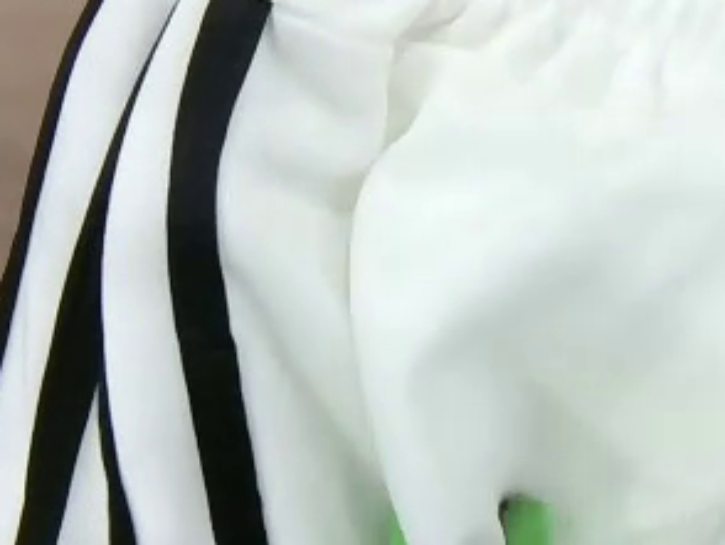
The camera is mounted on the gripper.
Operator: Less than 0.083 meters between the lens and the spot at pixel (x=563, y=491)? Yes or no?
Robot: No.
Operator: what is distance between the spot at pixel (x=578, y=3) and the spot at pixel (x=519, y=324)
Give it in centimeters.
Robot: 5.3 centimeters
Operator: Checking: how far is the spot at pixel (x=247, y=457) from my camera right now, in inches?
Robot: I'd estimate 5.4 inches.
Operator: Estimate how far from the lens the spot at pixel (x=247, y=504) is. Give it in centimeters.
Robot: I'd estimate 13.6 centimeters.
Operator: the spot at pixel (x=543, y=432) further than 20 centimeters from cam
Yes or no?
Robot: No.
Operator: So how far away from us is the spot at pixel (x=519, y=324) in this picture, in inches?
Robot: Looks like 5.3 inches.
